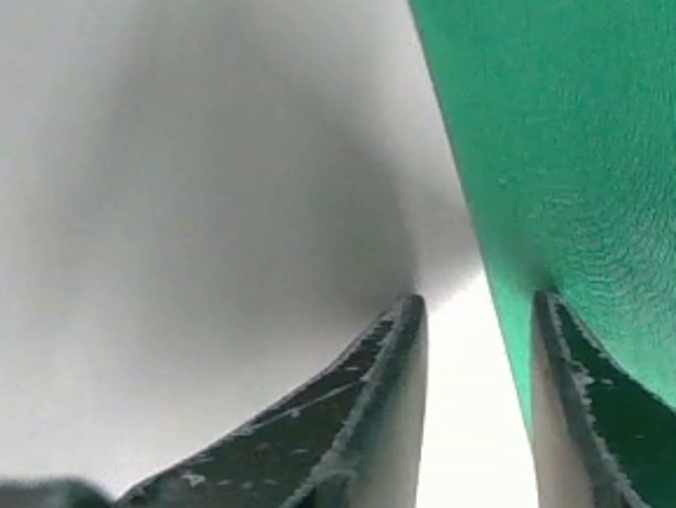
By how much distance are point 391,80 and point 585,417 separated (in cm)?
5.8

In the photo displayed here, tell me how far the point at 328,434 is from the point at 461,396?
83mm

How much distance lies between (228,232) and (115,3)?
35 millimetres

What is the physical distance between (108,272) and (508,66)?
59 mm

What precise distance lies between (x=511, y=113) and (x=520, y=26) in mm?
15

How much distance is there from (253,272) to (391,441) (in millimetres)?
38

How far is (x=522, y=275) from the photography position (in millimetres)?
151

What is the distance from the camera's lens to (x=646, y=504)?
68mm

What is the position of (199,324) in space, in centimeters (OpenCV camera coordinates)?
(-1.8, 0.9, 13.0)

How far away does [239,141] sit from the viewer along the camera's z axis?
0.394 feet

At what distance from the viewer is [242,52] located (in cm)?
11.4

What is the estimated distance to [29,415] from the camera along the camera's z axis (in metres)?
0.121

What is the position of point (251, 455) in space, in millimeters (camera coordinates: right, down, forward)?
(-7, 18, 87)

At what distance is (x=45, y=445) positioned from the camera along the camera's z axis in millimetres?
125

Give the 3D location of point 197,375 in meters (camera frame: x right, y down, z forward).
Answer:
(-0.019, 0.017, 0.134)

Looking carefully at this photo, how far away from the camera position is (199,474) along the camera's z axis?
0.082 meters

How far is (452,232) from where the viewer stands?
0.149 m

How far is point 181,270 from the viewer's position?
12.4cm
